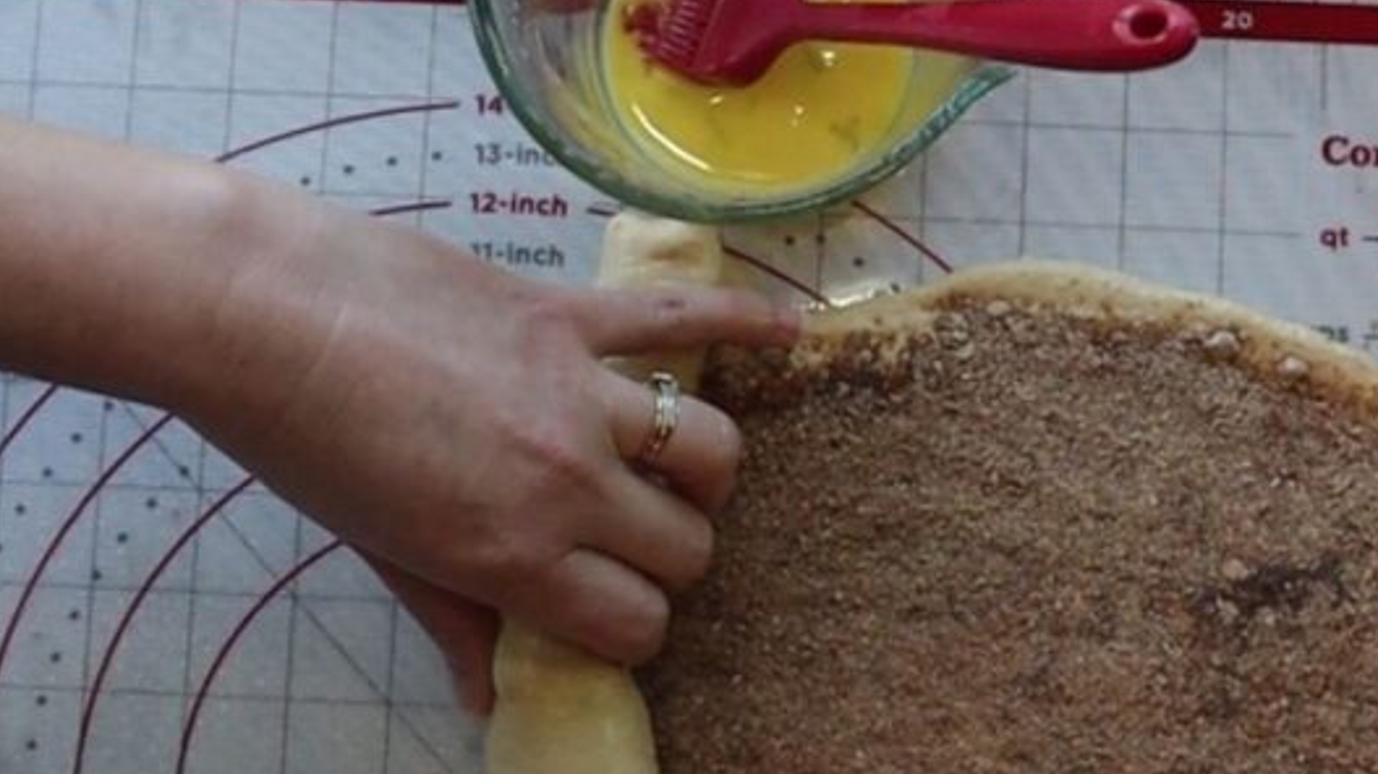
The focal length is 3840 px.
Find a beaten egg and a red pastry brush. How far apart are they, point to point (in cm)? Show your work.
Beaten egg: at (796, 84), depth ~ 94.8 cm
Red pastry brush: at (960, 24), depth ~ 88.8 cm
Difference across the image ~ 4.3 cm
Depth difference = 94.8 - 88.8 = 6.0 cm
Straight-line distance = sqrt(difference across the image**2 + depth difference**2) = sqrt(4.3**2 + 6.0**2) = 7.4 cm
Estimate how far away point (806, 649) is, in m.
0.968
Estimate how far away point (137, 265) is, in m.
0.866
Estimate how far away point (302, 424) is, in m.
0.884
